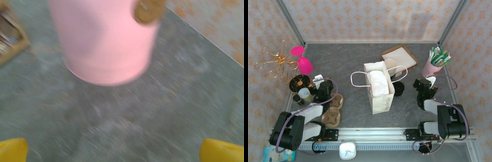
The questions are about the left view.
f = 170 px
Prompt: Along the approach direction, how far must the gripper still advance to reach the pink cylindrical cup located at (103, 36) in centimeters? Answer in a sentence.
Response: Along where the gripper points, the separation between its tips and the pink cylindrical cup located at (103, 36) is 7 centimetres.

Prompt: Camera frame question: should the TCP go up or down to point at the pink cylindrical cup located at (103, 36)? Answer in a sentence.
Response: In this camera frame, the fingers aim at the pink cylindrical cup located at (103, 36) once they move up.

